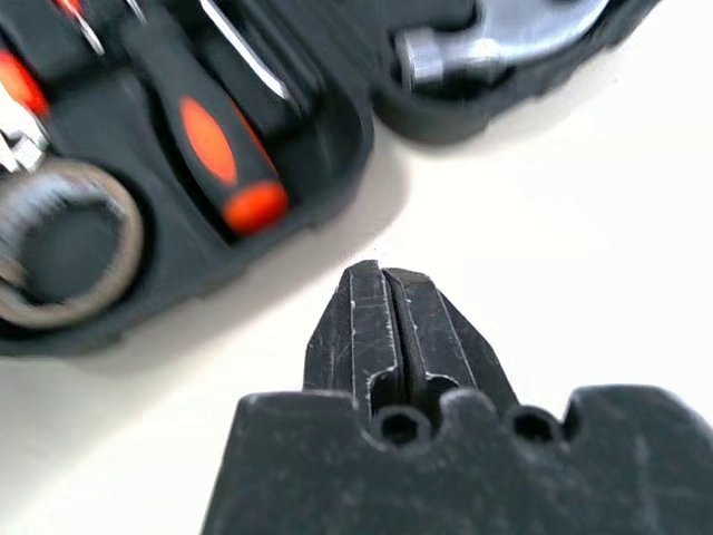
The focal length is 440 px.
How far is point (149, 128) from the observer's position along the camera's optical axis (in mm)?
142

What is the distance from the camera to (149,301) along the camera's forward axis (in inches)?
4.75

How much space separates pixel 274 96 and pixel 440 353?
0.115m

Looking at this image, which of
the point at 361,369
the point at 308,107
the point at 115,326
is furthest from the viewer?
the point at 308,107

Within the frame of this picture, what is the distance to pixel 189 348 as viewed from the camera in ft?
0.437

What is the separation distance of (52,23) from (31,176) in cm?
5.9

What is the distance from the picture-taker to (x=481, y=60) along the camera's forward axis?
0.151 meters

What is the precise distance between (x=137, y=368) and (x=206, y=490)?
4.1cm

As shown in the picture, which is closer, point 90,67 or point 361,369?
point 361,369

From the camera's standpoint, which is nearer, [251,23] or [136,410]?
[136,410]

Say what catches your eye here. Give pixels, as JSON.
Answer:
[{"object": "tape roll", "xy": [67, 239]}]

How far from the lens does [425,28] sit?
15.5 cm

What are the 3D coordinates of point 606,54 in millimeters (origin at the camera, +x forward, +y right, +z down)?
(166, 96, -80)

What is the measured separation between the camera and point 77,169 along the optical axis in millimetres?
138

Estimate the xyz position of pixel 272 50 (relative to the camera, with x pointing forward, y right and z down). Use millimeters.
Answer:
(153, -28, -75)

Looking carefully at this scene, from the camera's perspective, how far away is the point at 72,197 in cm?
13.8

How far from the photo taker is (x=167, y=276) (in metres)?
0.127
